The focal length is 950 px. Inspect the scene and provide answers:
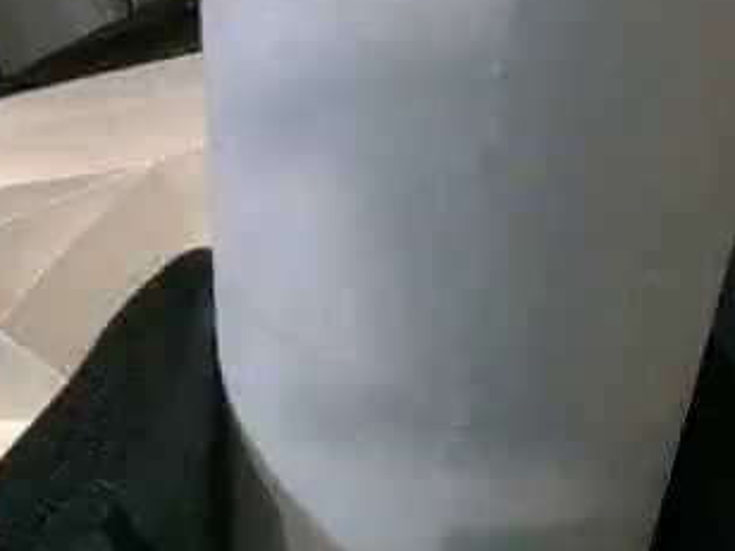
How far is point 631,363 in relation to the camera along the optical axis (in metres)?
0.061

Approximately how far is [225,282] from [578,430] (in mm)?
26

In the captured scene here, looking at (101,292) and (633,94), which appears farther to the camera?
(101,292)

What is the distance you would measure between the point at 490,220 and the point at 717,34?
0.053 ft

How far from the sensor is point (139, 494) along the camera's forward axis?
61 millimetres

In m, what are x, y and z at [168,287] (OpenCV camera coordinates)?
(-0.017, 0.001, 0.080)

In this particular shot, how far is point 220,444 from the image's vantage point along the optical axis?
0.238 ft

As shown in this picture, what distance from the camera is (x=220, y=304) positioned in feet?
0.228

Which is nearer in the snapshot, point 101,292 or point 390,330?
point 390,330

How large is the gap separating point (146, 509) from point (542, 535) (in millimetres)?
27

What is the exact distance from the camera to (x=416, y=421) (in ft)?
0.201

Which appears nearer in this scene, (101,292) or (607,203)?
(607,203)

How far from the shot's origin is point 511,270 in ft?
0.181

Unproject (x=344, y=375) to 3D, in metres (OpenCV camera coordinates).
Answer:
(-0.002, 0.006, 0.061)

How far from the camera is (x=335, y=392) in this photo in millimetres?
62

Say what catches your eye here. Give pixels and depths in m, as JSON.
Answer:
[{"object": "tilted leg", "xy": [521, 67], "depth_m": 0.049}]

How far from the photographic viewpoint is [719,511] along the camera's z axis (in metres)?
0.067
